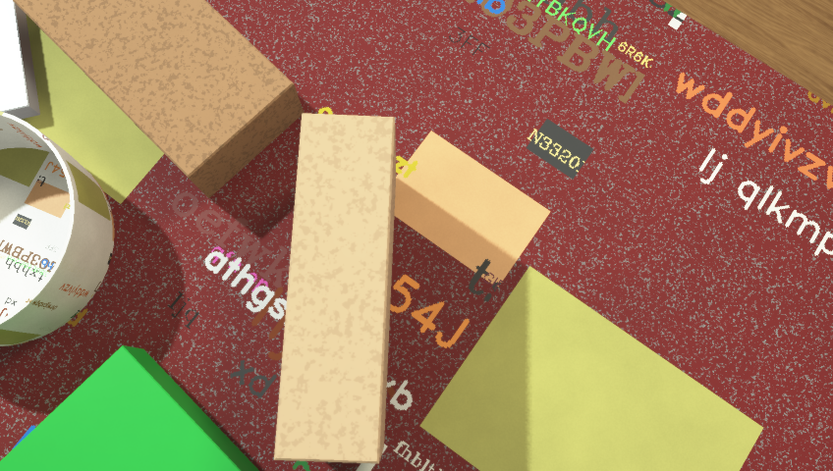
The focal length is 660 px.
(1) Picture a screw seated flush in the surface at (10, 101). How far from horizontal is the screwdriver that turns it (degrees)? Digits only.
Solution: 90
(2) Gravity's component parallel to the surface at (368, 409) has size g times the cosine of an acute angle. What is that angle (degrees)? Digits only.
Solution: 90
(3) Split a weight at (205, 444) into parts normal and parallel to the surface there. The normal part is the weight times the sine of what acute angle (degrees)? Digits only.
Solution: 89
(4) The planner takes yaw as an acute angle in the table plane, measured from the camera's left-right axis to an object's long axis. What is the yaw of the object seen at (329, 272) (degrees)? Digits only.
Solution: 88
